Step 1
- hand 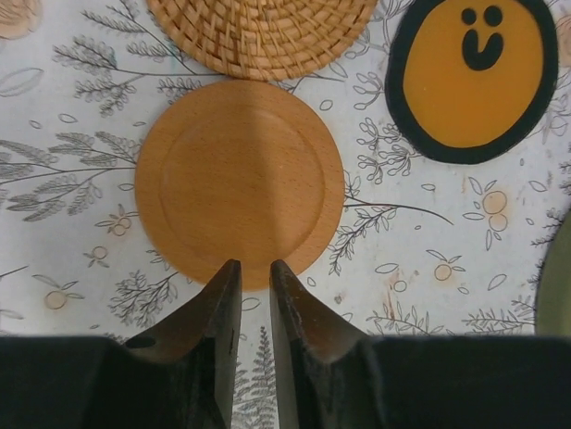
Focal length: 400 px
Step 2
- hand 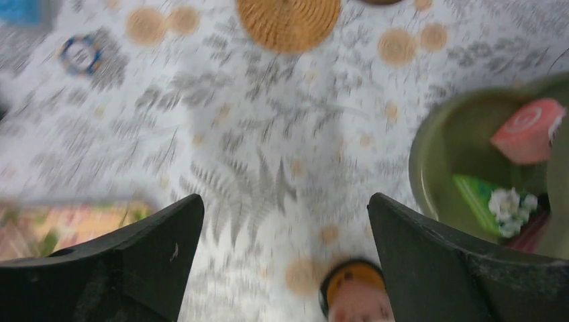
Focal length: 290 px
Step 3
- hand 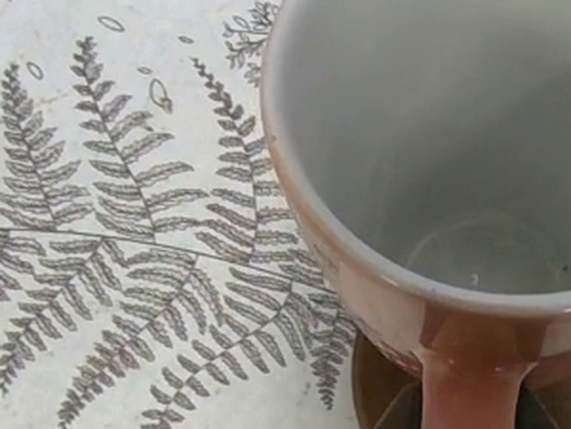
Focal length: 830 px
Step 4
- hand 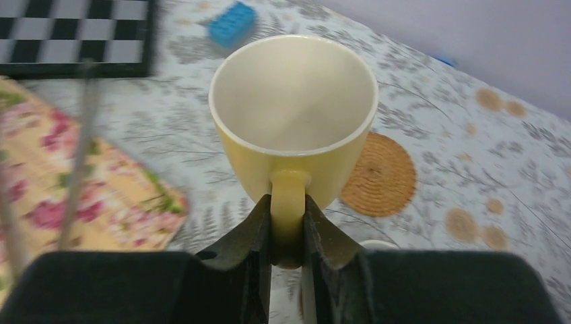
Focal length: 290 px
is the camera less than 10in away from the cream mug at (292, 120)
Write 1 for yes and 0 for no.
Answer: 1
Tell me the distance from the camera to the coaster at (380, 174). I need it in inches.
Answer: Somewhere near 13.5in.
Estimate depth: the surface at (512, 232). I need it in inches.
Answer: Close to 13.2in.
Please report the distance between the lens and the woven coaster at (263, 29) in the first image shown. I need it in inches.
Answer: Approximately 6.7in.
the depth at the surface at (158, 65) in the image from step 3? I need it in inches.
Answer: Close to 9.2in.
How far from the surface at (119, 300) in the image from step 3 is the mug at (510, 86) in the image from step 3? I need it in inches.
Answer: Just about 5.0in.
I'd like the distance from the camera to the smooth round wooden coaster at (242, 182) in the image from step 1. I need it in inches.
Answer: About 6.7in from the camera.
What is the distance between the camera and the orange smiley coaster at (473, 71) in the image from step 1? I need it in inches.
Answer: I'd estimate 7.6in.
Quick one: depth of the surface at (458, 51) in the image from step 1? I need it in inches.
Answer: Approximately 7.5in.
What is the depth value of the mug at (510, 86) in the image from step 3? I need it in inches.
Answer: 5.3in from the camera.
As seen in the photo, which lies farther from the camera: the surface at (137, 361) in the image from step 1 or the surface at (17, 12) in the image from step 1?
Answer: The surface at (17, 12) in the image from step 1 sits farther back.
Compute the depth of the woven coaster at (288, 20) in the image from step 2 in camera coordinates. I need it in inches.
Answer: Approximately 11.7in.
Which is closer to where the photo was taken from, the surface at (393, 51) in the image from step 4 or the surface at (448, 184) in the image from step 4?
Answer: It's the surface at (448, 184) in the image from step 4.
